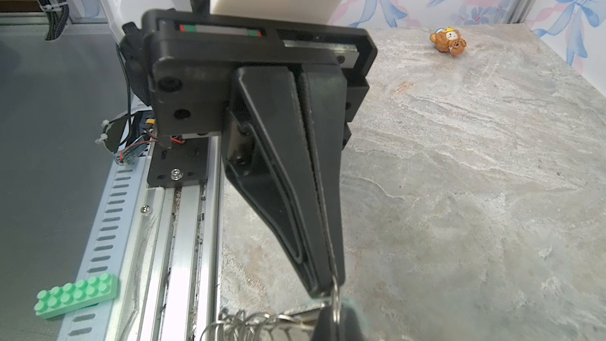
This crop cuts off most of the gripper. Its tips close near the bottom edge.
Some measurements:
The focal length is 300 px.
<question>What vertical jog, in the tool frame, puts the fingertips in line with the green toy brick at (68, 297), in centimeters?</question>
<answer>Shift 15.0 cm down.</answer>
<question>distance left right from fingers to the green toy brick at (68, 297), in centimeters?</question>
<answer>25.3 cm to the left.</answer>
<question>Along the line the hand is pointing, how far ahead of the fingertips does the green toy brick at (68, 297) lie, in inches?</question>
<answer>Around 5.1 in to go.</answer>
